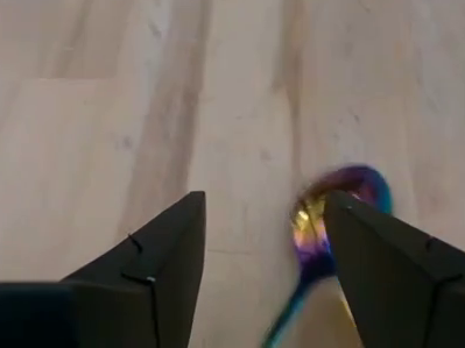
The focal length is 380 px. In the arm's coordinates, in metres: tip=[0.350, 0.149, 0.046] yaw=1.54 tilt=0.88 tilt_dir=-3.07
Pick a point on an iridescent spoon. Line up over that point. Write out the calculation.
Iridescent spoon: at (357, 179)
Spot straight below the gripper: (268, 242)
Error right in the picture ≈ 0.037 m
Error up in the picture ≈ 0.024 m
Picture right, in the arm's axes = (cos(yaw), sin(yaw)) = (cos(1.54), sin(1.54)) = (0.031, 1.000)
Picture up, in the arm's axes = (-sin(yaw), cos(yaw)) = (-1.000, 0.031)
Move = error right * picture right + error up * picture up = 0.037 * (0.031, 1.000) + 0.024 * (-1.000, 0.031) = (-0.023, 0.038) m
New position = tip + move = (0.350, 0.149) + (-0.023, 0.038) = (0.327, 0.187) m
Distance to move = sqrt((-0.023)^2 + 0.038^2) = 0.044 m
Already lined up (within 0.02 m)? 0.044 >= 0.02, so no
